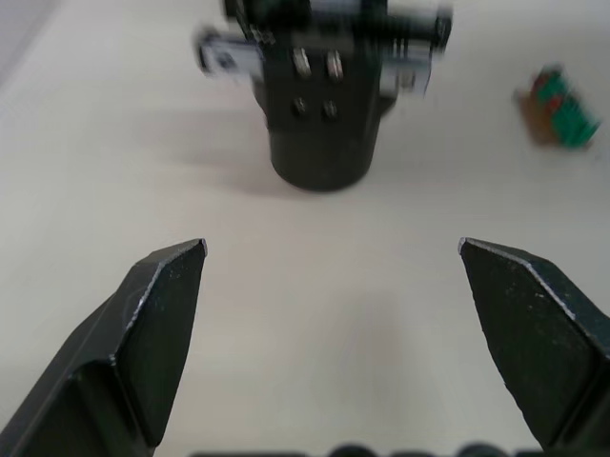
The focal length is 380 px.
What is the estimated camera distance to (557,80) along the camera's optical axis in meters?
0.180

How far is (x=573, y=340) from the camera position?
0.201 feet

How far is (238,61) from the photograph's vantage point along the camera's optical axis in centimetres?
12.2

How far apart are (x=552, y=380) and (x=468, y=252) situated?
0.036 meters

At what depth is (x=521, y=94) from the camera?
0.192m

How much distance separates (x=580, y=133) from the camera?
17.0 centimetres

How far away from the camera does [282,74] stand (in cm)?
12.0

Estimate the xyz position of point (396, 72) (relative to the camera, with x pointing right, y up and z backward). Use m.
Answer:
(0.029, 0.049, -0.118)

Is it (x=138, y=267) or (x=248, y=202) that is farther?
(x=248, y=202)

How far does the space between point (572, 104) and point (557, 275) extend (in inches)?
5.64

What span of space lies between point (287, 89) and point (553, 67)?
16.8 cm

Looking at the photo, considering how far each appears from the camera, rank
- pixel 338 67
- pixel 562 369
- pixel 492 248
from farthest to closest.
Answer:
pixel 338 67
pixel 492 248
pixel 562 369

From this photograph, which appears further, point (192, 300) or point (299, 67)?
point (299, 67)

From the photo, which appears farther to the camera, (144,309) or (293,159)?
(293,159)

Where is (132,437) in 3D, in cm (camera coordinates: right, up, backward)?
(-3.0, -3.6, -6.4)

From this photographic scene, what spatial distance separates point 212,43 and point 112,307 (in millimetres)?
92

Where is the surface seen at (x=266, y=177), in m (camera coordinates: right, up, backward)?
(-0.017, 0.022, -0.166)

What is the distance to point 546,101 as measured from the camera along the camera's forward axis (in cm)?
18.1

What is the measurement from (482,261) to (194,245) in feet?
0.226

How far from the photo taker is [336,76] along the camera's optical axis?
0.117 meters

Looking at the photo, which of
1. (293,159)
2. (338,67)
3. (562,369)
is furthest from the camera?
(293,159)

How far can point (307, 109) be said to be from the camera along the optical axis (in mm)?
129
